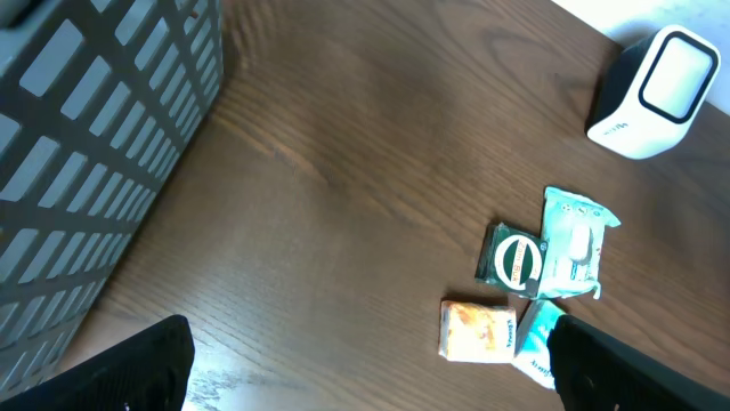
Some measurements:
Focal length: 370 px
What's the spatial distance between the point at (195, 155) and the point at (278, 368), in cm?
21.2 centimetres.

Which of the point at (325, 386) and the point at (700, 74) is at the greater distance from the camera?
The point at (700, 74).

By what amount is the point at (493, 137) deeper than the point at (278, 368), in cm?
8.6 centimetres.

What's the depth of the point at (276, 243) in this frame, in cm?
35.2 centimetres.

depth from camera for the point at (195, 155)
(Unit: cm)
34.7 centimetres.

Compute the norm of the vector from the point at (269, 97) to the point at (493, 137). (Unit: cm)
24.9 centimetres.

